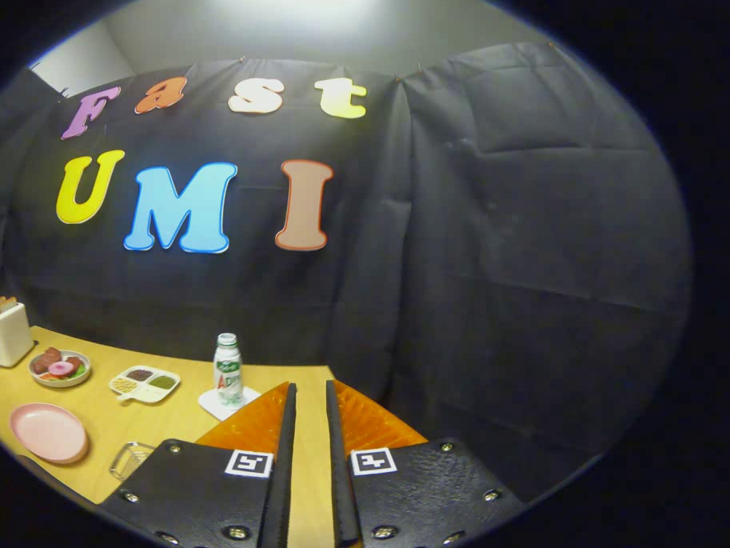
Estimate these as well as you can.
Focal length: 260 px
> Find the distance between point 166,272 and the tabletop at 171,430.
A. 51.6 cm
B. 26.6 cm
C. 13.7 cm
A
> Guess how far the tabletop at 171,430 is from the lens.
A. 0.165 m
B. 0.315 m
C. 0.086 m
B
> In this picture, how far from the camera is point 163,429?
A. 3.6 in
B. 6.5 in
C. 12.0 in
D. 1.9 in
C
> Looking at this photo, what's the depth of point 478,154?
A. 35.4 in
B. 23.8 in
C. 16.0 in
B
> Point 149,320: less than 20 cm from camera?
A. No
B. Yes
A
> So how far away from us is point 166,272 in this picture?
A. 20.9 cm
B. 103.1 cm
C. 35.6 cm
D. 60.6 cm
D
